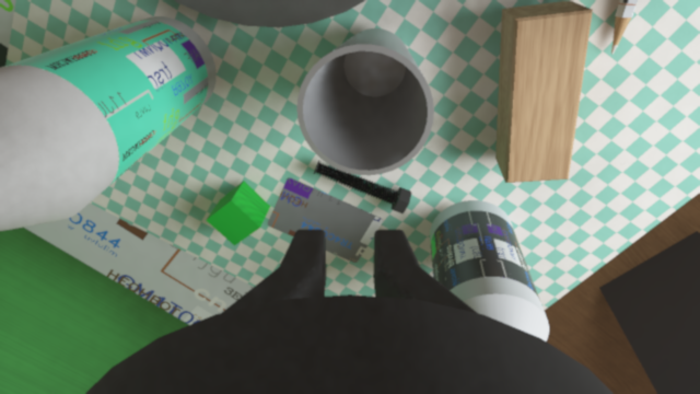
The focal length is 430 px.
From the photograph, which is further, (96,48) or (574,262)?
(574,262)

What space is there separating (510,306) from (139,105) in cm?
22.8

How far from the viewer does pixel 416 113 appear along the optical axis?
23.6 cm

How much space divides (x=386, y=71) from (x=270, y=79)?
0.269ft

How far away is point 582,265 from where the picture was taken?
36.0 centimetres

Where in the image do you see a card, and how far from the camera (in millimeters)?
[325,215], 359 millimeters

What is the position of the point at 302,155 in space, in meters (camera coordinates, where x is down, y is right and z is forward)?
(-0.032, -0.037, 0.334)

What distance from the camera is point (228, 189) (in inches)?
14.08

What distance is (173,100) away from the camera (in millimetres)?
248

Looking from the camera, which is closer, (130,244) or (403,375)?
(403,375)

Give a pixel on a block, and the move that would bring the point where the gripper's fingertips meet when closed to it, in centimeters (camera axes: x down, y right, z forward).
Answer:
(540,89), offset (-8.0, 11.1, 12.2)

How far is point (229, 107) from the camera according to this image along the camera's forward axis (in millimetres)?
319

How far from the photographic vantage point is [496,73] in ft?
0.939

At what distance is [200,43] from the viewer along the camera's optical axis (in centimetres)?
29.0

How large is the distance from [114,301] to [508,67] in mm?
591

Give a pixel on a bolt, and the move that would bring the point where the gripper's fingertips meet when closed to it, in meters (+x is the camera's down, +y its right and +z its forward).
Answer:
(368,186), offset (-0.025, 0.014, 0.199)

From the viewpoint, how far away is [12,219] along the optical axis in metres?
0.167

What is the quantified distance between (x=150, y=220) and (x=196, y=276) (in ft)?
0.231

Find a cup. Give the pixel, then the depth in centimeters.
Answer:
(366,105), 28.8 centimeters

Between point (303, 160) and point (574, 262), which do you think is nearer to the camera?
point (303, 160)

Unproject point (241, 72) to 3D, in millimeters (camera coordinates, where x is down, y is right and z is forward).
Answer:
(-88, -77, 304)

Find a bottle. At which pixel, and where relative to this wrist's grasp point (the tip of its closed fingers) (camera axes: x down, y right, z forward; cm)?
(93, 114), offset (-5.3, -11.1, 5.9)
